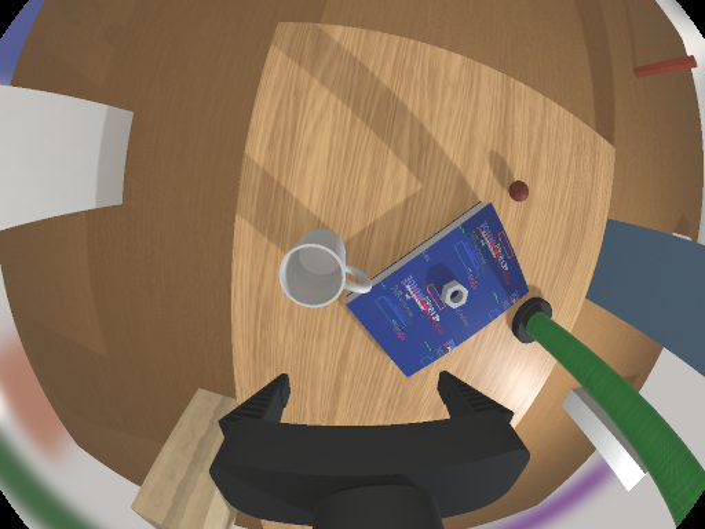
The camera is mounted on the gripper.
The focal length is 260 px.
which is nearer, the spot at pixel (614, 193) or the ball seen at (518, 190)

The ball seen at (518, 190).

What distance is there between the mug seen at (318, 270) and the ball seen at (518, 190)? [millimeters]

313 millimeters.

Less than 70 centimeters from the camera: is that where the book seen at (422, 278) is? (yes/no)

Yes.

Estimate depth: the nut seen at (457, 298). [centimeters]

34.5 centimeters.

